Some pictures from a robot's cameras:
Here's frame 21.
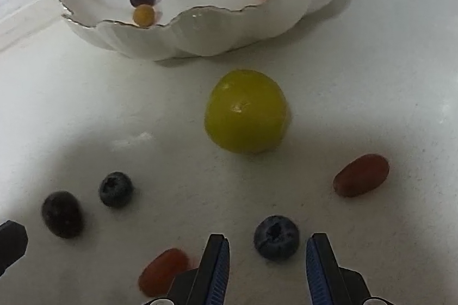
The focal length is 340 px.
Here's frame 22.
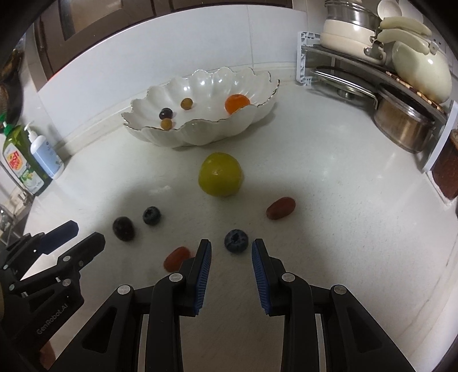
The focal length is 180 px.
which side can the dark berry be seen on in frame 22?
left
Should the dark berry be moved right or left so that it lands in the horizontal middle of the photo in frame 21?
right
